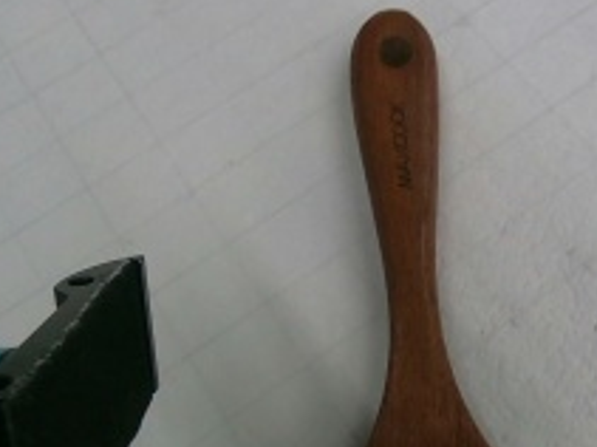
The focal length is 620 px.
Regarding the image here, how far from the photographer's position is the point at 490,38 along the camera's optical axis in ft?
0.588

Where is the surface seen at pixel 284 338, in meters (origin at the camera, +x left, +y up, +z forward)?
(0.003, -0.029, 0.153)

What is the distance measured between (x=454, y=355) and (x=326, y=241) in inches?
1.71

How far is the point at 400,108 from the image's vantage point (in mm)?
159

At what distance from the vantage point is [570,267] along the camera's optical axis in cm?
15.0

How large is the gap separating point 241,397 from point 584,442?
81mm

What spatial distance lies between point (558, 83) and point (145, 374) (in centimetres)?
13.7

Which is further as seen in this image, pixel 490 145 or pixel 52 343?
pixel 490 145

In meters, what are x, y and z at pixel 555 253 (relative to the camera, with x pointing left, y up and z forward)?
(-0.065, -0.008, 0.152)

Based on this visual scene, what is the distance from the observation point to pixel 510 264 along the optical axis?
0.499 feet

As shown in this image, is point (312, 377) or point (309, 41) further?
point (309, 41)

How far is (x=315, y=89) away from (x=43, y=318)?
0.320ft

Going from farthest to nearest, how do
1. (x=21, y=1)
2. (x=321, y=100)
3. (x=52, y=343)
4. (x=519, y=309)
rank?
(x=21, y=1) > (x=321, y=100) > (x=519, y=309) > (x=52, y=343)

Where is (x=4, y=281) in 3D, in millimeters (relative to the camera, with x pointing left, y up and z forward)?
(80, -16, 170)

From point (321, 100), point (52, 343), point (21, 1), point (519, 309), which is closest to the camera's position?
point (52, 343)

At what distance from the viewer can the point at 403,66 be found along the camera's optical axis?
165 millimetres

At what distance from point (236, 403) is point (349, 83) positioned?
94 millimetres

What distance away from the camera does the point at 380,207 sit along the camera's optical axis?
154 millimetres

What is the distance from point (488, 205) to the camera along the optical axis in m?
0.159

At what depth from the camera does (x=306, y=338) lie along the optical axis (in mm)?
152

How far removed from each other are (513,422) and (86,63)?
0.159 m

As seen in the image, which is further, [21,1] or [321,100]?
[21,1]

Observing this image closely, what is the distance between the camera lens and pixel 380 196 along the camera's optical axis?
154mm
